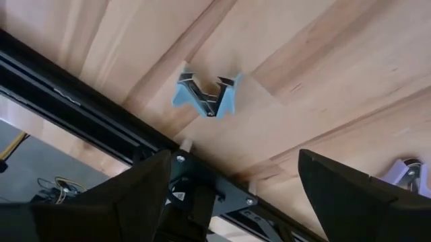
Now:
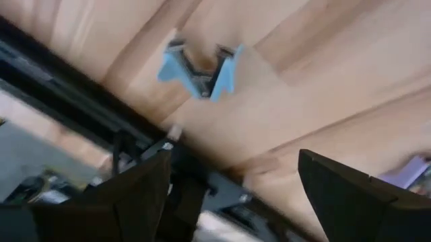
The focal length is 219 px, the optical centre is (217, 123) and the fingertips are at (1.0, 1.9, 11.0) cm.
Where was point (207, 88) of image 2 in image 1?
[213, 109]
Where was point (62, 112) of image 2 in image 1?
[88, 132]
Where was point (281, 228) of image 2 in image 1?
[285, 230]
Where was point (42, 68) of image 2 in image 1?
[73, 96]
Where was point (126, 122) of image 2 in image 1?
[145, 137]
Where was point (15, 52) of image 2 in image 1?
[53, 84]
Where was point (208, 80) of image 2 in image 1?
[212, 103]
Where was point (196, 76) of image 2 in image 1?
[202, 100]
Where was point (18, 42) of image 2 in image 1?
[55, 76]
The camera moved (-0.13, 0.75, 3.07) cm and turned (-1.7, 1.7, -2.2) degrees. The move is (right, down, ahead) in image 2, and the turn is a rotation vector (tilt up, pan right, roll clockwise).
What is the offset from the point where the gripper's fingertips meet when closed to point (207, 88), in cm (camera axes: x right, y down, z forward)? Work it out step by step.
Same point in image 1: (213, 109)
Lens distortion: small, but there's too little parallax to triangulate reliably
Estimated depth ≈ 16.4 cm
Right of the camera = (x − centre x) × depth ÷ focal length = (207 − 217) × 16.4 ÷ 219 = -0.7 cm
Down from the camera = (y − centre y) × depth ÷ focal length = (88 − 123) × 16.4 ÷ 219 = -2.6 cm
From the fingertips = (right, down, depth) − fingertips = (-0.7, -2.6, 16.4) − (1.0, 1.9, 11.0) = (-1.7, -4.5, 5.4) cm
Between the fingers? no
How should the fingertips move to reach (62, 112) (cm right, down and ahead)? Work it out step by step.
Same point in image 1: (88, 132)
Lens distortion: small
Without the rotation = (88, 132) rotated by (1.7, -1.7, 2.2) degrees = (79, 120)
Disparity in x = 79 − 62 = 17 px
Pixels from centre = 79 − 217 = -138 px
Depth = (focal length × move right − pixels from centre × move ahead) ÷ disparity = (219 × (-0.13) − (-138) × 3.07) ÷ 17 = (-28.47 − (-423.66)) ÷ 17 = 395.19 ÷ 17 = 23.2 cm
Right of the camera ≈ -16.6 cm
Down from the camera ≈ -1.2 cm
From the fingertips = (right, down, depth) − fingertips = (-16.6, -1.2, 23.2) − (1.0, 1.9, 11.0) = (-17.6, -3.1, 12.2) cm
Between the fingers? no
